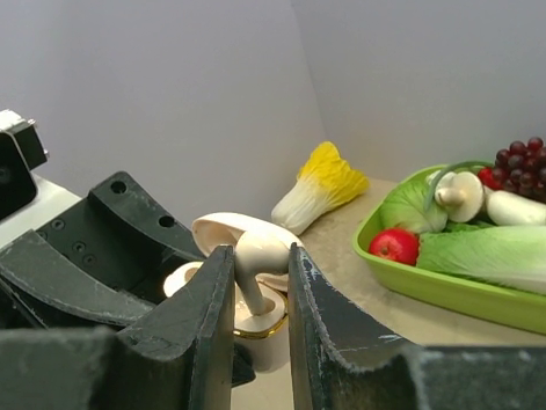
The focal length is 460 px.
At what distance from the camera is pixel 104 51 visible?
2.392 ft

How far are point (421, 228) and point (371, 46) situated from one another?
0.358 metres

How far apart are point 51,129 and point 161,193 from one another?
21.8 centimetres

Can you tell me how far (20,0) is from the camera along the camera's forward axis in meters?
0.645

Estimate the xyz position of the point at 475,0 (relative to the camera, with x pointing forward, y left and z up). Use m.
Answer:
(0.647, -0.290, 0.292)

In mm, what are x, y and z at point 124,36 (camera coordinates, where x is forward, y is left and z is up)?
(744, 245, 278)

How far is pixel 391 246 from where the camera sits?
25.43 inches

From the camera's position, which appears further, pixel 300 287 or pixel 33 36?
pixel 33 36

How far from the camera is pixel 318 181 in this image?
2.941ft

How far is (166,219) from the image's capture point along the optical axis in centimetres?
22.0

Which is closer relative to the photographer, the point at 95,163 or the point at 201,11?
the point at 95,163

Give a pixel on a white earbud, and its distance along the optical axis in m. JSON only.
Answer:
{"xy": [263, 260], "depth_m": 0.139}

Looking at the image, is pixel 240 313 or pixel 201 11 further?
pixel 201 11

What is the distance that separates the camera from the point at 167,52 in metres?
0.792

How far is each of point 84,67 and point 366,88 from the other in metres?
0.512

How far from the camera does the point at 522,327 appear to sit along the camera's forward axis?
54.4 centimetres

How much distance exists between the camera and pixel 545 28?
0.597 m

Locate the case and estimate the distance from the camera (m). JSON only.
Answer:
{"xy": [260, 322], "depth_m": 0.155}

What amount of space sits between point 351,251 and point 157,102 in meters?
0.430
